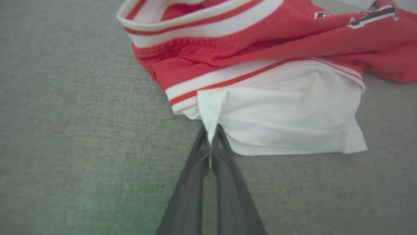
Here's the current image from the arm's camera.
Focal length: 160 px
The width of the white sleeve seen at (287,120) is 0.061 m.
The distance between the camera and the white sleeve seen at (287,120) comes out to 0.106 m.
